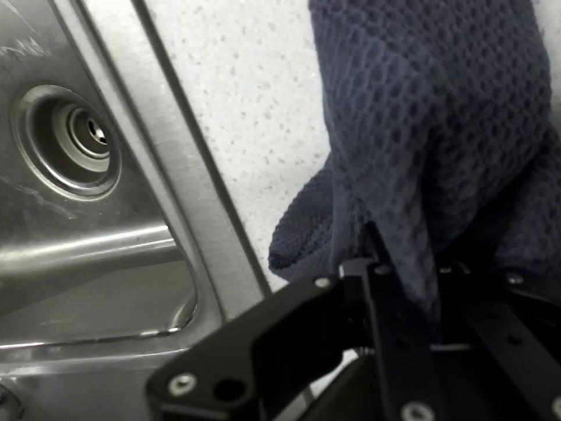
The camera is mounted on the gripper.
nearer to lens (the spot at pixel (7, 341) / the spot at pixel (104, 34)) = The spot at pixel (104, 34).
the spot at pixel (463, 349) z distance from camera = 9.4 centimeters.
depth of the spot at pixel (144, 112) = 22.6 centimeters.
straight-line distance the spot at pixel (7, 341) to the spot at pixel (281, 200) = 31.8 centimeters.
the spot at pixel (281, 200) distance to camera = 22.8 centimeters.
depth of the spot at pixel (56, 75) = 39.3 centimeters.
range to the spot at pixel (182, 176) = 23.7 centimeters.
